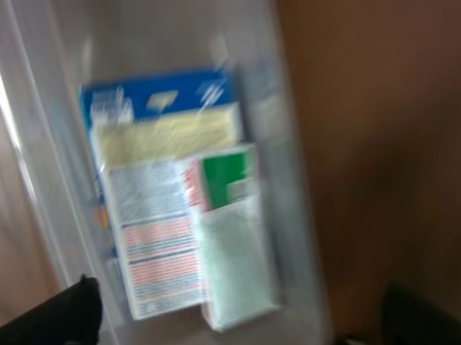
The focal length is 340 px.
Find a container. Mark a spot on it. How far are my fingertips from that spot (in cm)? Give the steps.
Where the fingertips would meet: at (239, 306), depth ≈ 9.5 cm
Container: at (59, 44), depth ≈ 23.9 cm
Forward = object depth - fingertip depth = 23.9 - 9.5 = 14.4 cm
Right of the fingertips ≈ -13.0 cm
Down from the fingertips ≈ -13.5 cm
Straight-line distance = √(forward² + right² + down²) = √(14.4² + (-13.0)² + (-13.5)²) = 23.6 cm
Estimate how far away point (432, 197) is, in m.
0.323
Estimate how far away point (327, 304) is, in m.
0.317
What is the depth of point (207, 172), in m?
0.213
